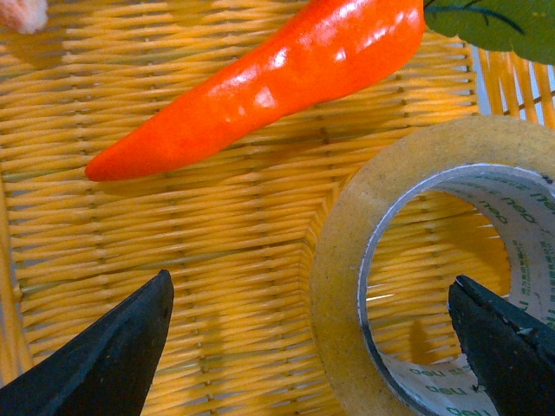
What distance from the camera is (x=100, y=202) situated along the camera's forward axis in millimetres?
143

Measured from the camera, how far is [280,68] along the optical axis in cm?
12.4

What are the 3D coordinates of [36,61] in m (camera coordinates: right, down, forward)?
(-0.101, -0.064, 0.144)

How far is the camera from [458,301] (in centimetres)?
9.8

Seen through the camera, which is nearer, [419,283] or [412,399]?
[412,399]

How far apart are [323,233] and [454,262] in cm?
8.8

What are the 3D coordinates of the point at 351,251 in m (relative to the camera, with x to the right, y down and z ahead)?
(0.022, 0.011, 0.102)

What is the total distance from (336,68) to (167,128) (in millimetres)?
65

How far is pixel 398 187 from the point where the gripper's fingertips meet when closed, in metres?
0.040

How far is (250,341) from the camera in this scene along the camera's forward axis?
149 millimetres

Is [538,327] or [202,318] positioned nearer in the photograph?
[538,327]

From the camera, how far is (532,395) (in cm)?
7.2

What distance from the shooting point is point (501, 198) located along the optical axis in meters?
0.129

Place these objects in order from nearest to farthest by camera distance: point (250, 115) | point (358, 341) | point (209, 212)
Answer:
1. point (358, 341)
2. point (250, 115)
3. point (209, 212)

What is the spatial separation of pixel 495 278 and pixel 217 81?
15.0 cm

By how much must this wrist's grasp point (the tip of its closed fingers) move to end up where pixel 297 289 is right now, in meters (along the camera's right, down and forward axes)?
(0.000, 0.013, 0.051)

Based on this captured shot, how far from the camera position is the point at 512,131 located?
0.104m

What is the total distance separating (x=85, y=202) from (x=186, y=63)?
7.3 cm

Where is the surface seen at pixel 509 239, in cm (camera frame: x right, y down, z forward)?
(9.8, 1.1, 14.5)

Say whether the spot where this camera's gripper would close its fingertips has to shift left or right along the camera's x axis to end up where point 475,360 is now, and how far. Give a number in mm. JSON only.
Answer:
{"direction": "right", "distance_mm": 43}

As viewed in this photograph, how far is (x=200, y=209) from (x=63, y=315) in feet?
0.229

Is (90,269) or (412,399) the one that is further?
(90,269)

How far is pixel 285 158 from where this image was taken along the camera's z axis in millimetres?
154

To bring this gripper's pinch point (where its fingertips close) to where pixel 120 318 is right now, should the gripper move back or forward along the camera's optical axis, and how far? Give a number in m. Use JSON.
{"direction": "back", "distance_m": 0.025}

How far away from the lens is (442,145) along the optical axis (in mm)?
104

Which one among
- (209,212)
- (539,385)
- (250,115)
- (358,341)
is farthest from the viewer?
(209,212)

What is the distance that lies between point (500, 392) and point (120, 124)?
15.8cm
